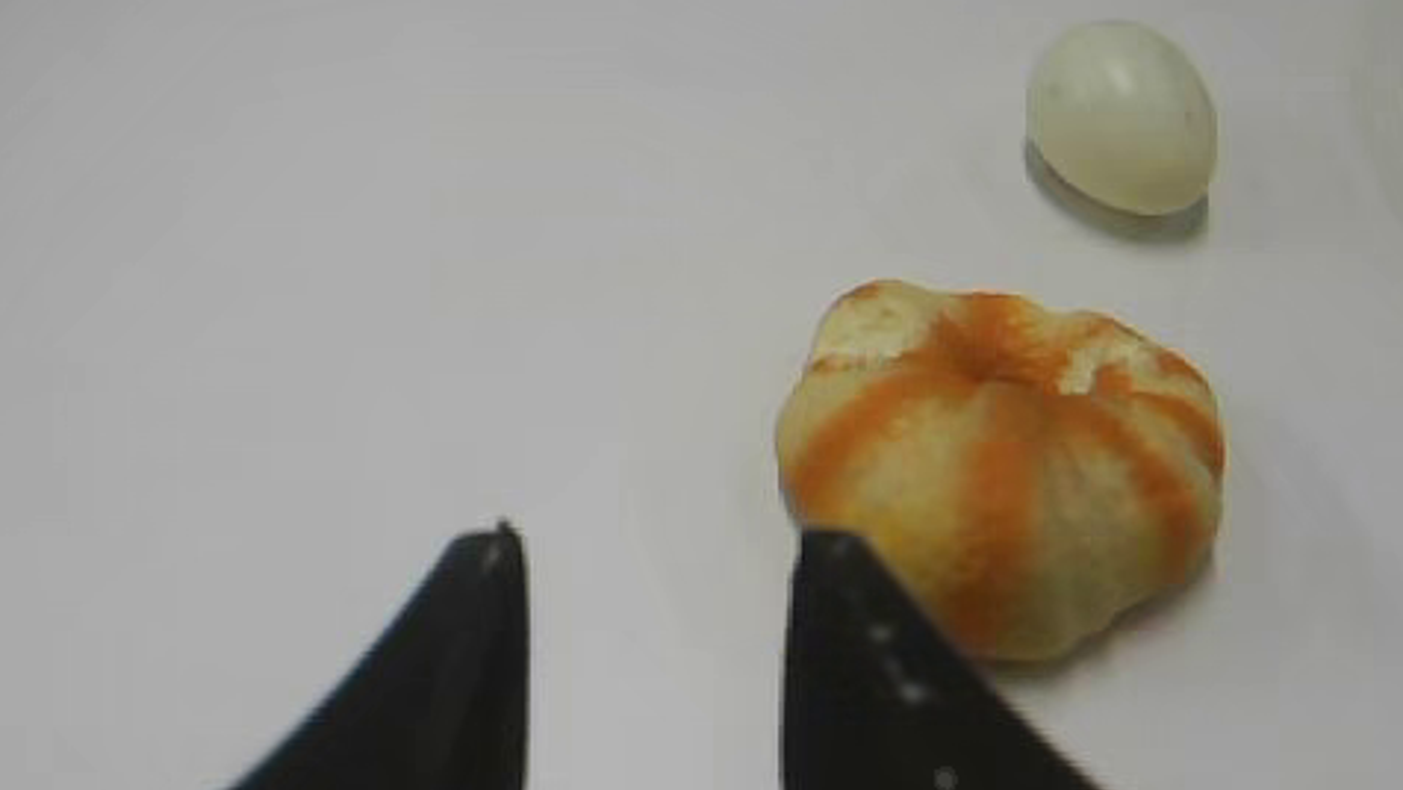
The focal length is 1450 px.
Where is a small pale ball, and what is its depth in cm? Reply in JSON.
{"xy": [1121, 113], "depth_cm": 36.9}
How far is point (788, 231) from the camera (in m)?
0.403
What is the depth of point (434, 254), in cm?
40.7
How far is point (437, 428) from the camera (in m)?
0.372
